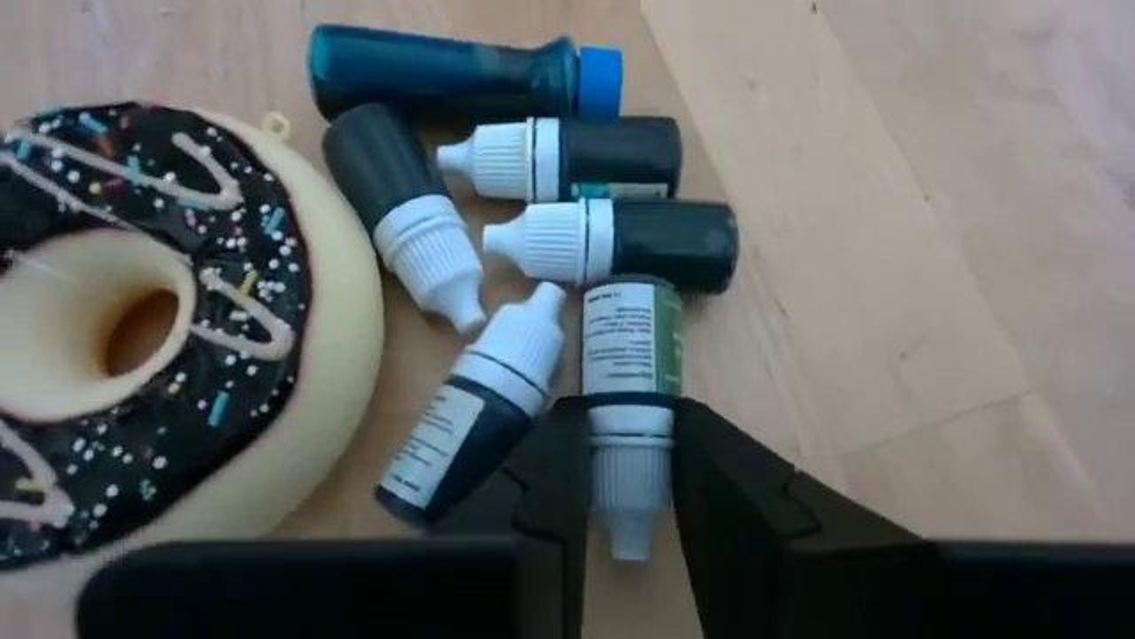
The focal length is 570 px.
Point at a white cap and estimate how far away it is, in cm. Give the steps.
Location: (422, 242)
Endpoints: (404, 203), (467, 330)
Apparent size = sqrt((467 - 404)^2 + (330 - 203)^2) = 142 px
Real size ≈ 2.7 cm
Depth = focal length * real size / apparent size = 570 * 2.7 / 142 = 10.8 cm
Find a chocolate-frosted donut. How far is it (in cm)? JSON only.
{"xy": [116, 169], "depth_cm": 9.4}
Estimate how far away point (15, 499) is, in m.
0.078
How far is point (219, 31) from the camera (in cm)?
14.2
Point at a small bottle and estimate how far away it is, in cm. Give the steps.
Location: (490, 398)
Endpoints: (410, 523), (562, 289)
Apparent size = sqrt((562 - 410)^2 + (523 - 289)^2) = 279 px
Real size ≈ 5.0 cm
Depth = focal length * real size / apparent size = 570 * 5.0 / 279 = 10.2 cm
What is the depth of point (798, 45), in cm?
15.2
